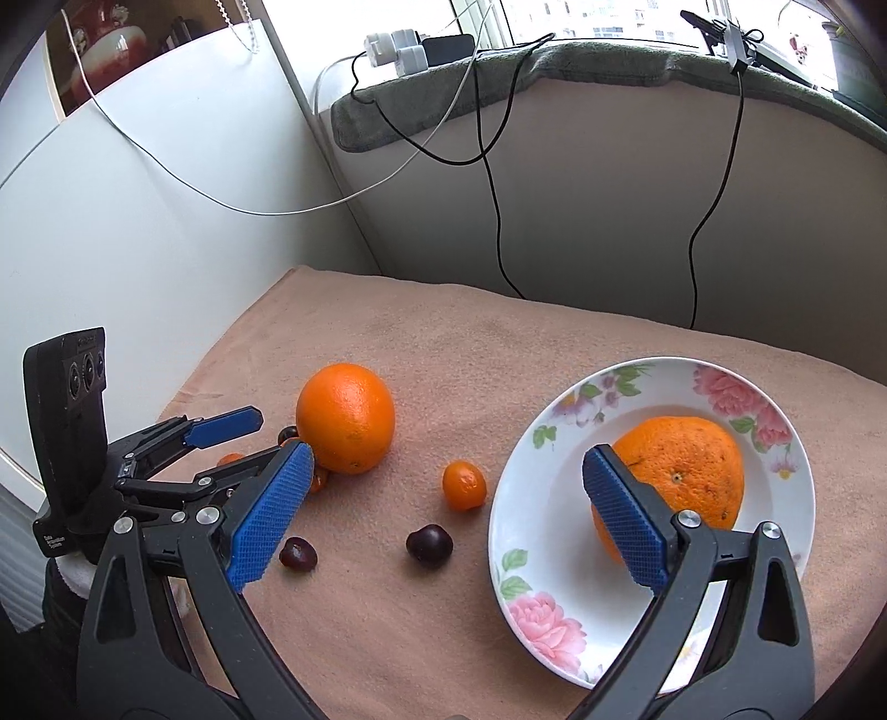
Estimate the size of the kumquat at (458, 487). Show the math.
Actual size ~ 2.5 cm
Edges: (441, 493), (485, 478)
Size in the image = sqrt((485 - 441)**2 + (493 - 478)**2) = 46 px
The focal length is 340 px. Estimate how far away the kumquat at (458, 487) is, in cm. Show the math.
Distance from the camera = focal length * actual size / size in the image = 340 * 2.5 / 46 = 18.5 cm
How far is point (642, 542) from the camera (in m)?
0.065
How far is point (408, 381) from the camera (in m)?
0.256
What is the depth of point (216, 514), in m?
0.064
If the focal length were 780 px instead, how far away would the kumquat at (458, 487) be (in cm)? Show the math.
Distance from the camera = focal length * actual size / size in the image = 780 * 2.5 / 46 = 42.4 cm
